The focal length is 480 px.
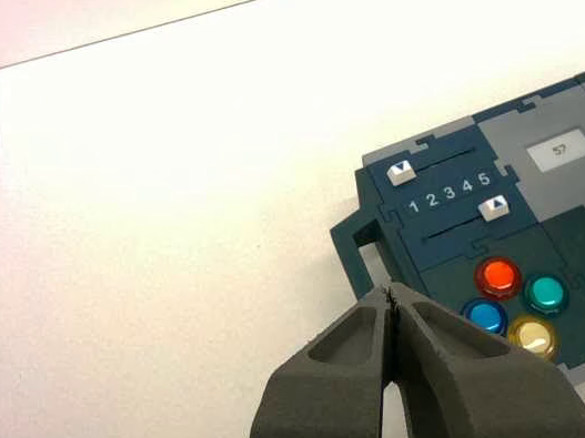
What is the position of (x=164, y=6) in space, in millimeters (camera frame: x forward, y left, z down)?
(610, 152, -260)

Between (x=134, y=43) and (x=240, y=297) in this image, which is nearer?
(x=240, y=297)

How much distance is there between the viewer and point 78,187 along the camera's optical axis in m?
0.543

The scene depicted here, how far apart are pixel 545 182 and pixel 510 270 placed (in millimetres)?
84

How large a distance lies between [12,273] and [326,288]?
1.033 feet

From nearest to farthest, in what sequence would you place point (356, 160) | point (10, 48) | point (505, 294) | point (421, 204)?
point (505, 294), point (421, 204), point (356, 160), point (10, 48)

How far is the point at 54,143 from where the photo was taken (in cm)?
57.8

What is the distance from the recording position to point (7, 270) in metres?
0.515

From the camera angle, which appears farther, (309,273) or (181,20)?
(181,20)

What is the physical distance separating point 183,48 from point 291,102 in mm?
167

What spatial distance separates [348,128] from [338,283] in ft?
0.571

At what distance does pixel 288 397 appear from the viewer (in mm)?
76

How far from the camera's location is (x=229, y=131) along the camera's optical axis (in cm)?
53.8

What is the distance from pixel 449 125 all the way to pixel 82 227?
14.79 inches

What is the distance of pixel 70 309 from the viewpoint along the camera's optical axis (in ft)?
1.572

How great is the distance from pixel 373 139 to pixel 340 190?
69mm

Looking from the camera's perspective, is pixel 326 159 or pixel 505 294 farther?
pixel 326 159

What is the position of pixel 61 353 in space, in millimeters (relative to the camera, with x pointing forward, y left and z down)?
(461, 205, 122)

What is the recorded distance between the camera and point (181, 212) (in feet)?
1.649

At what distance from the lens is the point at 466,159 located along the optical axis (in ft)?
1.233

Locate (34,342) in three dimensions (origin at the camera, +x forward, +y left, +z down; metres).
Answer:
(0.472, 0.233, 0.114)

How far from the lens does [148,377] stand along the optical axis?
1.422 ft

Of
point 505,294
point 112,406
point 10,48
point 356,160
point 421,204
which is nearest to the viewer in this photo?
point 505,294
